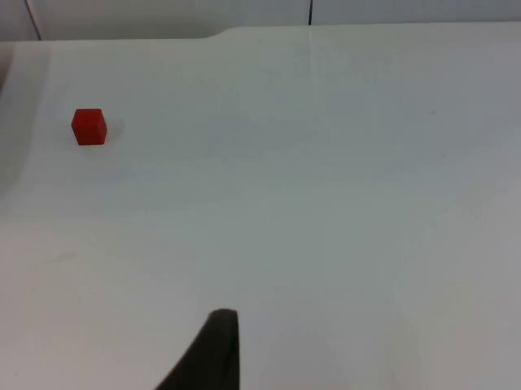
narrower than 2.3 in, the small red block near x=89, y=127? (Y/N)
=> Y.
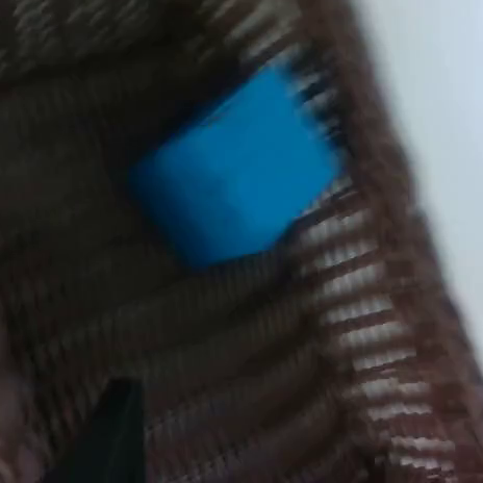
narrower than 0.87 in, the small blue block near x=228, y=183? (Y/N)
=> N.
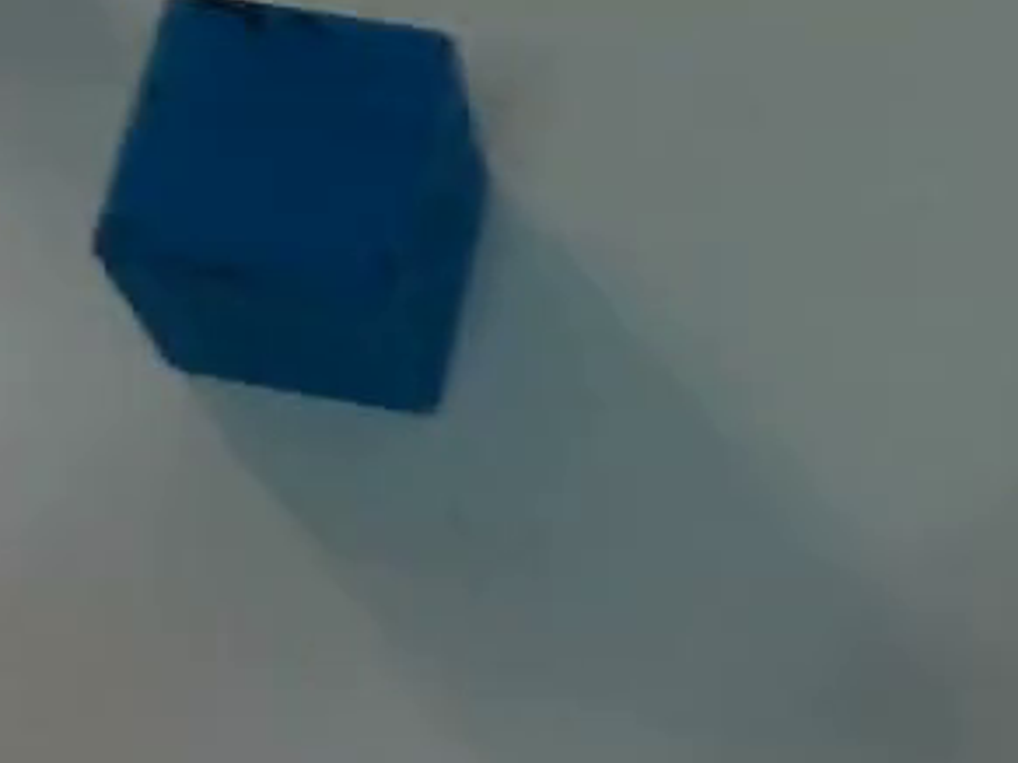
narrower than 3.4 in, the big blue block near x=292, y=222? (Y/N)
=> Y.
